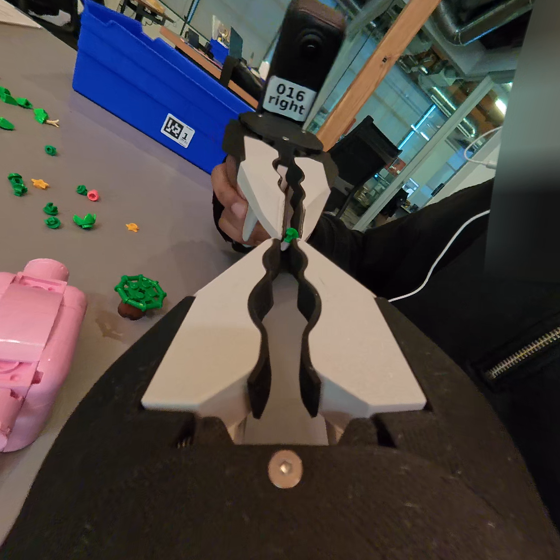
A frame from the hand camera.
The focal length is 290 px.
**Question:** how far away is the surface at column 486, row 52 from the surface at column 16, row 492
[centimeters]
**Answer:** 476.9 cm

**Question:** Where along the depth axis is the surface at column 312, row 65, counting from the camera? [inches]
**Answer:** 8.5 in

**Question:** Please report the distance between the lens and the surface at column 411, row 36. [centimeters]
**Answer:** 221.5 cm

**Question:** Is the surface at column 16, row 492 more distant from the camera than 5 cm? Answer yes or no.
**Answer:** Yes

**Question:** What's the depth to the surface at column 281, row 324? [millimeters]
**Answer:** 285 mm

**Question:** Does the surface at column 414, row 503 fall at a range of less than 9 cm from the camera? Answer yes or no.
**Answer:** Yes

